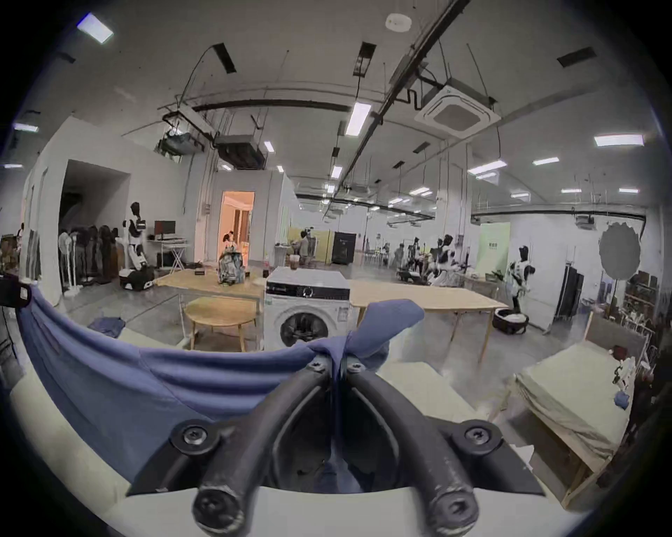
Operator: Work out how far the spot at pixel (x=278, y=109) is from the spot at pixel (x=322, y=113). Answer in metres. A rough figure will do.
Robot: 1.4 meters
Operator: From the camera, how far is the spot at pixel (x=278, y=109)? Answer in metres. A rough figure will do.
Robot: 4.8 meters
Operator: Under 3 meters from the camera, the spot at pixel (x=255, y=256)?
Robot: No
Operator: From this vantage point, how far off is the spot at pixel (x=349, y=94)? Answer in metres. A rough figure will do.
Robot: 2.9 meters
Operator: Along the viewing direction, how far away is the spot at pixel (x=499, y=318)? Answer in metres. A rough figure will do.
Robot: 2.7 meters
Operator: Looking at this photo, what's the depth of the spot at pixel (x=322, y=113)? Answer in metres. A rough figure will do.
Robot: 5.1 meters
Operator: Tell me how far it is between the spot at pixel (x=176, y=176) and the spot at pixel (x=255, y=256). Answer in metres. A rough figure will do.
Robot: 3.6 meters
